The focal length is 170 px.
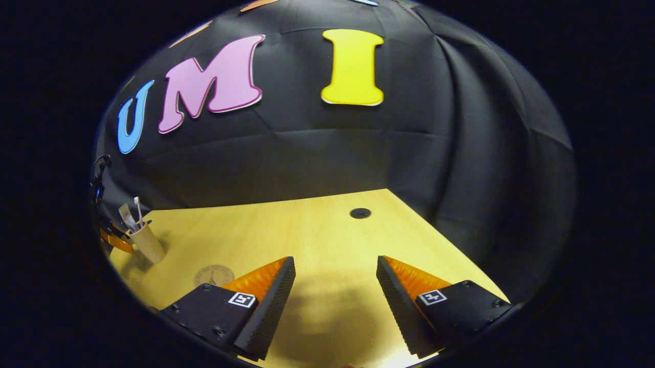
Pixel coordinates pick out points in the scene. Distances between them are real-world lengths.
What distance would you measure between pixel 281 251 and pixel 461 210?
0.52 metres

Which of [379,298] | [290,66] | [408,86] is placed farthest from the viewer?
[408,86]

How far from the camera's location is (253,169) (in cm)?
43.3

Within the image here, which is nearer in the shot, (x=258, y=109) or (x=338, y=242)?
(x=338, y=242)

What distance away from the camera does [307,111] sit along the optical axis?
1.224 ft

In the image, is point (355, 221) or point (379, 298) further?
point (355, 221)

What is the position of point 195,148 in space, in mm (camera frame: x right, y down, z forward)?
(-389, -131, 353)

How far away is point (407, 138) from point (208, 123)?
1.895ft

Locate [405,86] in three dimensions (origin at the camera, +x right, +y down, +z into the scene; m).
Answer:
(0.224, -0.336, 0.352)

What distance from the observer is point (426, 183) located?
47.7cm

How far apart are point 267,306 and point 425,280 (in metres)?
0.10

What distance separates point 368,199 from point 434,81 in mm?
501

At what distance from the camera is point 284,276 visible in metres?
0.11

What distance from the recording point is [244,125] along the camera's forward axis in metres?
0.36

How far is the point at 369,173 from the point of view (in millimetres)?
493

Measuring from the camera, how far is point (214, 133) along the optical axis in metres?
0.35

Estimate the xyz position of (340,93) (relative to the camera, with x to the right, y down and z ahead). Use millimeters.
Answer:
(31, -275, 356)

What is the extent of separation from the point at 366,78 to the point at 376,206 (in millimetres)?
399

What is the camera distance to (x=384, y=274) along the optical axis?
0.376ft

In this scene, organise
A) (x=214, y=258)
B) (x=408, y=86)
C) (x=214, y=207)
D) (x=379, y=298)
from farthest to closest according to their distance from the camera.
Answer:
(x=214, y=207) > (x=408, y=86) > (x=214, y=258) > (x=379, y=298)

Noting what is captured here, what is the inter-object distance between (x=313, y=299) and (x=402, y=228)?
0.24 m

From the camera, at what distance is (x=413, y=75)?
331mm
